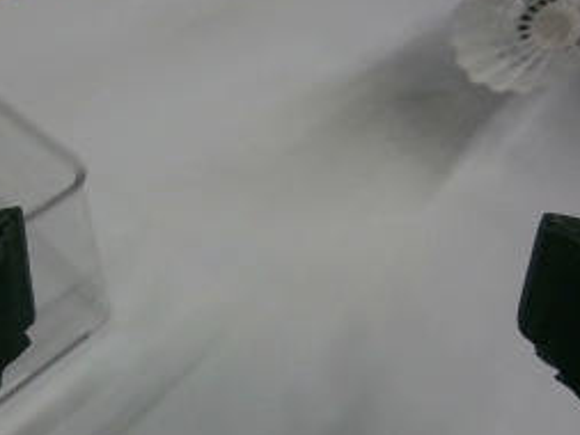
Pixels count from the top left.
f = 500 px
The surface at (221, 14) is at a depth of 40.4 cm.
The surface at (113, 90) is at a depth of 31.3 cm.
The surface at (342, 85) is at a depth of 35.1 cm.
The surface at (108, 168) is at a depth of 26.3 cm.
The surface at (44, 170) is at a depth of 16.4 cm.
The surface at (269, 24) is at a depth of 40.3 cm.
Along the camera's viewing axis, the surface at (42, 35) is 35.0 cm out.
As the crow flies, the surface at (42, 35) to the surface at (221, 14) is 14.2 cm.
